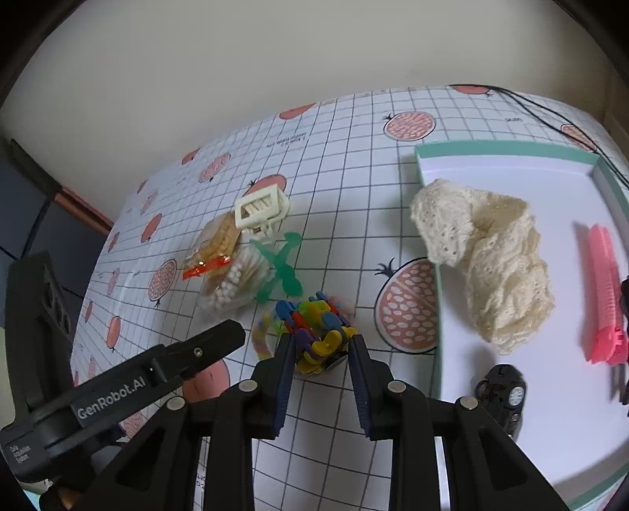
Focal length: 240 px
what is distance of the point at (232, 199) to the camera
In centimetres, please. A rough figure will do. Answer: 29 centimetres from the camera.
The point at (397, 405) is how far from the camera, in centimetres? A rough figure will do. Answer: Roughly 7 centimetres from the viewpoint.
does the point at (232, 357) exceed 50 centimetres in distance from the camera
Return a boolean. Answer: False
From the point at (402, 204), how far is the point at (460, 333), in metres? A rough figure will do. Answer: My estimate is 0.12 metres.
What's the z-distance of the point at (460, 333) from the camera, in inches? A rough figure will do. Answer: 5 inches or so.
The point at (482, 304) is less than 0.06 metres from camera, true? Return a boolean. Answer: False
